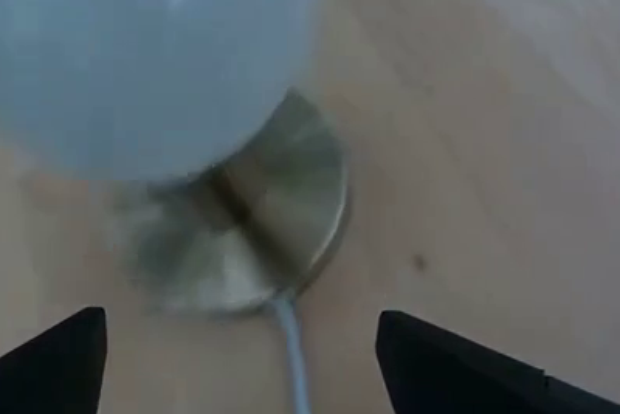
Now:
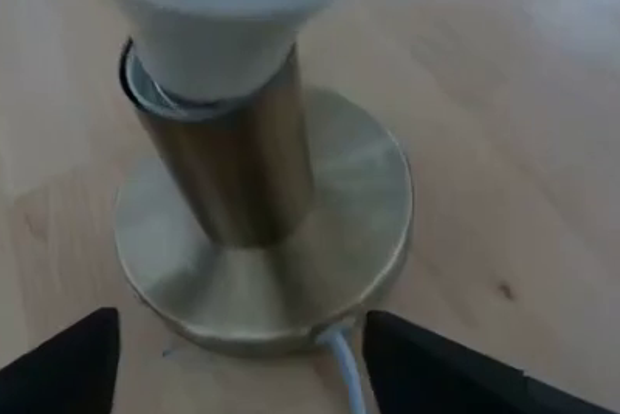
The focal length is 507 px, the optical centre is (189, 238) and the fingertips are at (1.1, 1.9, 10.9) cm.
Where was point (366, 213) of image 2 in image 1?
[309, 191]
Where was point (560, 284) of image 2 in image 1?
[465, 257]
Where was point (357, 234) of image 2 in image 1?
[302, 211]
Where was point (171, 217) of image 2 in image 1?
[153, 204]
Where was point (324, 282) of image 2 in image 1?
[278, 254]
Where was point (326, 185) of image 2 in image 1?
[273, 167]
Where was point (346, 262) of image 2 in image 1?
[295, 235]
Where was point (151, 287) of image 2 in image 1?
[138, 267]
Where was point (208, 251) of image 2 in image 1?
[185, 229]
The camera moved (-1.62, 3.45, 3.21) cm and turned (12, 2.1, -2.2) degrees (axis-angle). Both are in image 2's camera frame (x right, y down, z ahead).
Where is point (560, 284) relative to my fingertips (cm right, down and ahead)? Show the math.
Same point in image 1: (465, 257)
Lens distortion: small
Corrected for the turn = (465, 257) rotated by (-12, -2.1, 2.2) degrees = (447, 375)
Shift in x = 447 - 560 = -113 px
Pixels from centre = 447 - 189 = 258 px
Depth = (focal length * move right - pixels from centre * move ahead) / shift = (507 * (-1.62) - 258 * 3.21) / (-113) = (-821.34 - 828.18) / (-113) = -1649.52 / (-113) = 14.6 cm
Right of the camera: about 10.9 cm
Down from the camera: about 1.3 cm
Offset = (right, down, depth) - fingertips = (10.9, 1.3, 14.6) - (1.1, 1.9, 10.9) = (9.8, -0.6, 3.7) cm
Between the fingers? no
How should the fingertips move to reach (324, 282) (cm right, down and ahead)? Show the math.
Same point in image 1: (278, 254)
Lens distortion: small
Corrected for the turn = (278, 254) rotated by (-12, -2.1, 2.2) degrees = (258, 365)
Shift in y = 365 - 282 = 83 px
Pixels from centre = 365 - 238 = 127 px
Depth = (focal length * move down - pixels from centre * move ahead) / shift = (507 * 3.45 - 127 * 3.21) / 83 = (1749.15 - 407.67) / 83 = 1341.48 / 83 = 16.2 cm
Right of the camera = (x - centre x) * depth / focal length = (324 - 189) * 16.2 / 507 = 4.3 cm
Down from the camera = (y - centre y) * depth / focal length = (282 - 238) * 16.2 / 507 = 1.4 cm
Offset = (right, down, depth) - fingertips = (4.3, 1.4, 16.2) - (1.1, 1.9, 10.9) = (3.2, -0.5, 5.3) cm
Between the fingers? no
